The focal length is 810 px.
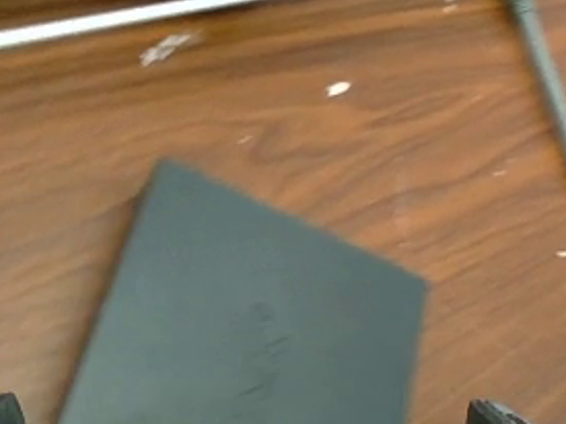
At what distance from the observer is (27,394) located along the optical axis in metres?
0.224

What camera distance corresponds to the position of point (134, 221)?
0.773 feet

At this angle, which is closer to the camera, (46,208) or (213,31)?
(46,208)

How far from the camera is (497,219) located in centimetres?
33.5

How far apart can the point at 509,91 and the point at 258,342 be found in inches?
7.97

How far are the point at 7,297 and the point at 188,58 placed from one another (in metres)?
0.116

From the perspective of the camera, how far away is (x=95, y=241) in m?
0.254

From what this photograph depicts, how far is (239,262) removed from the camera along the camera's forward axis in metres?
0.242

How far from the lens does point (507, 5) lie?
0.403 metres

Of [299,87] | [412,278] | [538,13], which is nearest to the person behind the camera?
[412,278]

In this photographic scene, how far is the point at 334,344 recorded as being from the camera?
0.801 feet

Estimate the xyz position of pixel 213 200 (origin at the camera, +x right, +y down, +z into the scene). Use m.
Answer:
(-0.021, -0.003, 0.248)

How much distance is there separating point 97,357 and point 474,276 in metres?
0.163

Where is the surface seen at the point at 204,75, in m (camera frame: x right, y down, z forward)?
(-0.029, -0.050, 0.303)

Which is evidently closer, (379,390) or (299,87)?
(379,390)

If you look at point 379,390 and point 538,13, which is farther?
point 538,13

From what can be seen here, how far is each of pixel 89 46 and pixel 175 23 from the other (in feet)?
0.122

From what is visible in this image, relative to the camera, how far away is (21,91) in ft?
0.877

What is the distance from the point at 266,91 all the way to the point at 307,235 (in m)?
0.078

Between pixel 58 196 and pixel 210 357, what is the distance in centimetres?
7.5

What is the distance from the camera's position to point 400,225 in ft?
1.020

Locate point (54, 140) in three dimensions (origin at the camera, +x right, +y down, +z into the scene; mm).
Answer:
(-74, -23, 264)

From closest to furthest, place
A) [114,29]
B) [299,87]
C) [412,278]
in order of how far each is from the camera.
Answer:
[412,278] → [114,29] → [299,87]
